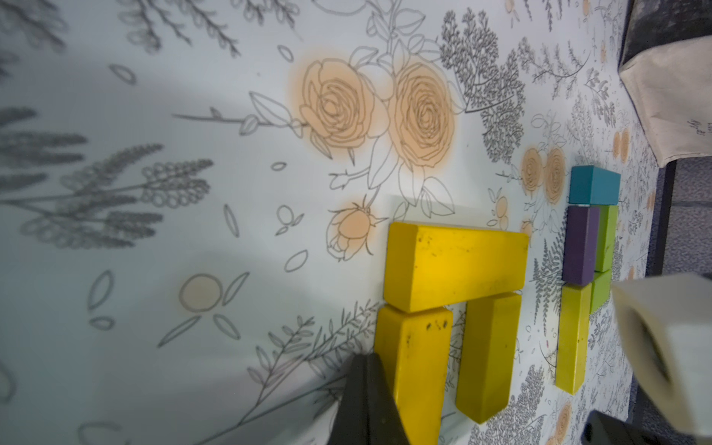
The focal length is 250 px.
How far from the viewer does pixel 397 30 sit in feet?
0.309

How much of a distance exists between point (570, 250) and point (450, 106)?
7.10 inches

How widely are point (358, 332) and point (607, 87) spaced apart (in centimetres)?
33.1

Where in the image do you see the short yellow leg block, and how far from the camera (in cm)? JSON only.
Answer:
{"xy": [412, 373], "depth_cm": 9.3}

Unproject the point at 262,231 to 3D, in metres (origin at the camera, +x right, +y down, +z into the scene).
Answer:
(-0.027, 0.002, 0.073)

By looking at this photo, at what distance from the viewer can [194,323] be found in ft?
0.217

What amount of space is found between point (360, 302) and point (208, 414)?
0.053 m

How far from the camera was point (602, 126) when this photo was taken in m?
0.245

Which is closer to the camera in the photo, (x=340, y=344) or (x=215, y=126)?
(x=215, y=126)

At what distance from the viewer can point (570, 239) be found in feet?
0.684

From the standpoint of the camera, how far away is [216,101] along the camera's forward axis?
0.211ft

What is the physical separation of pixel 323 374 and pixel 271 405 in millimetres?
18

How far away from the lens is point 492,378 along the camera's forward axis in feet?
0.424

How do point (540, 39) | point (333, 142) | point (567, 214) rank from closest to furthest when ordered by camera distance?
point (333, 142) → point (540, 39) → point (567, 214)

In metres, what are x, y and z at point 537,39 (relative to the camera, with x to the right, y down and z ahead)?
(0.113, -0.107, 0.155)

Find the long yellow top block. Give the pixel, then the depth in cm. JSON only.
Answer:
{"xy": [456, 265], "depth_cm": 10.3}

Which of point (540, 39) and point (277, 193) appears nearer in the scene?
point (277, 193)

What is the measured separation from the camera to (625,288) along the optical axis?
0.082 m

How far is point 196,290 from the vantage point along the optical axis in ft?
0.215
